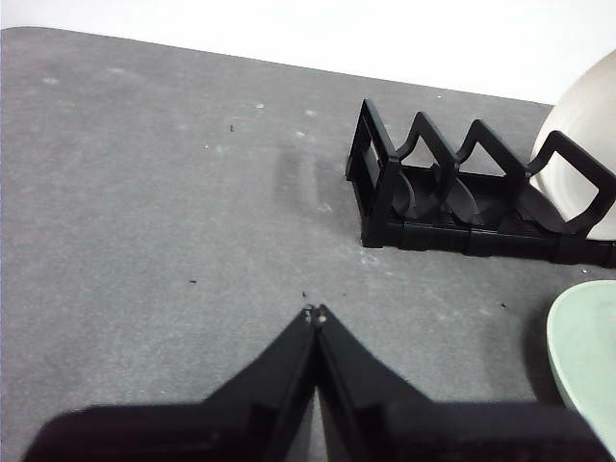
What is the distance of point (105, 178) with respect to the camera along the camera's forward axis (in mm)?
359

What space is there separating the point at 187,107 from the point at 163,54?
19.1 centimetres

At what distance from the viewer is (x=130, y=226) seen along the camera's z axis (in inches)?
12.52

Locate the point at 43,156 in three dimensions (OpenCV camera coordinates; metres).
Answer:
(-0.229, -0.063, 0.371)

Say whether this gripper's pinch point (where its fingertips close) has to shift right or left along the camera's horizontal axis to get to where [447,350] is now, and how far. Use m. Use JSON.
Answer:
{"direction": "right", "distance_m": 0.083}

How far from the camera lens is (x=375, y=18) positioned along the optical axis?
65.9 cm

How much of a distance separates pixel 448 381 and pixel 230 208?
0.208 metres

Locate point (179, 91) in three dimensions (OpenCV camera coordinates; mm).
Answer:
(-165, -170, 533)

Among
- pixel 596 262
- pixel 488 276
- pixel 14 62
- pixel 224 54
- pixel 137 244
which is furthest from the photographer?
pixel 224 54

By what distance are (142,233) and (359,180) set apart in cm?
19.3

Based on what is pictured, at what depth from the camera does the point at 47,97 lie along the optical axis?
459 millimetres

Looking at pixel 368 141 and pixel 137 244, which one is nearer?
pixel 137 244

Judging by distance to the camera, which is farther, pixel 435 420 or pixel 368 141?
pixel 368 141

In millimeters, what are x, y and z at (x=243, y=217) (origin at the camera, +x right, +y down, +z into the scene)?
(-57, -12, 350)

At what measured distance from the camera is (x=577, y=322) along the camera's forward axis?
0.297m

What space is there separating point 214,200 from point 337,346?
0.920ft

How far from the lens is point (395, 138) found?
53.7 cm

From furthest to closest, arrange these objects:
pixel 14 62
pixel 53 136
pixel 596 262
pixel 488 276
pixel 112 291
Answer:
pixel 14 62 > pixel 53 136 > pixel 596 262 > pixel 488 276 > pixel 112 291

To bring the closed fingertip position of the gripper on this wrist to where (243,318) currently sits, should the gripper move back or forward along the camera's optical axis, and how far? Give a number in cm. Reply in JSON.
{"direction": "forward", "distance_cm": 13.5}

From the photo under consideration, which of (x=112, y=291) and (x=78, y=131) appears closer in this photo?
(x=112, y=291)

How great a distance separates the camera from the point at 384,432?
0.054 meters

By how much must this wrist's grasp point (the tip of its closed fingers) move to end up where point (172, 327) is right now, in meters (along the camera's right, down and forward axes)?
(-0.082, 0.029, 0.121)

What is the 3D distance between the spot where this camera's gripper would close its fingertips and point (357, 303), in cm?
16.6

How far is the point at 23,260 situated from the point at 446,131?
49.6cm

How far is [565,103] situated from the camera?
444 millimetres

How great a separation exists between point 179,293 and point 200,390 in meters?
0.071

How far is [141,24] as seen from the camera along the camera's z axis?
25.66 inches
